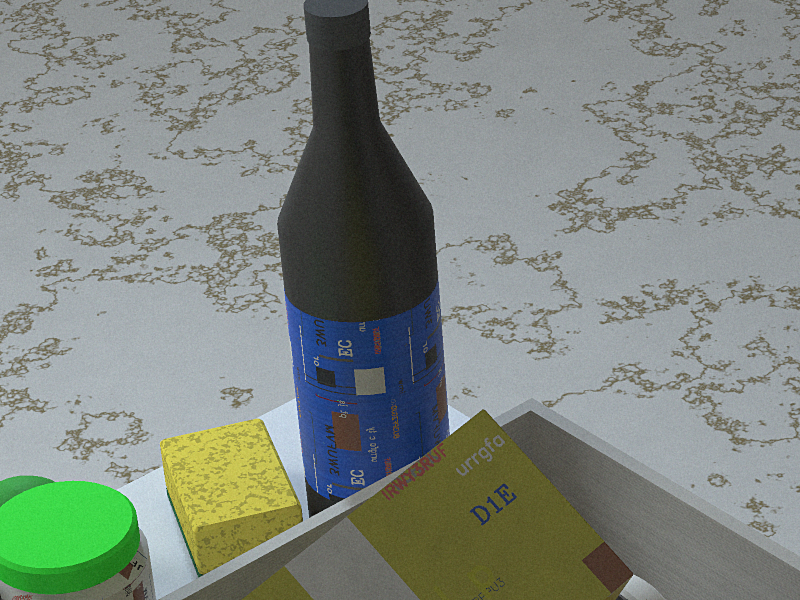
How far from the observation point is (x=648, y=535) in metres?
1.307

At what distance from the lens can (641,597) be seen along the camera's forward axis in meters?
1.227

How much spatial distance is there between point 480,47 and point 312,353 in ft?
7.027

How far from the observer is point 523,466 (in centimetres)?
114.5

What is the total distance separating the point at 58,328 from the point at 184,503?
157.0 cm

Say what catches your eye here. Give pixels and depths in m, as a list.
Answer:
- bottle (358,278): 1.273 m

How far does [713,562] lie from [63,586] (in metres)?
0.307

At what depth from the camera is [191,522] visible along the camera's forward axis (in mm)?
1353

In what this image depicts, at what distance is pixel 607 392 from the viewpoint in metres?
2.735

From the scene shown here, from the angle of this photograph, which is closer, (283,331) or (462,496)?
(462,496)

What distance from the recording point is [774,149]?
3138 mm

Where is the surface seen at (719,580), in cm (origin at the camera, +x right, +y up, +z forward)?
(15.2, -13.3, 127.4)

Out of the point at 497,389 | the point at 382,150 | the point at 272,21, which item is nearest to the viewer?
the point at 382,150

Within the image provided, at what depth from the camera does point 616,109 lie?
10.660ft

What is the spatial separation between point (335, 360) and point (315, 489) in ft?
0.292

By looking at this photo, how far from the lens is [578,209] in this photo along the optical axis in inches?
120.17

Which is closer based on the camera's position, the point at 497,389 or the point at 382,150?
the point at 382,150

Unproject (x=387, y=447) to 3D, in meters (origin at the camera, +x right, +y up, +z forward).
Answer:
(-0.006, -0.073, 1.326)
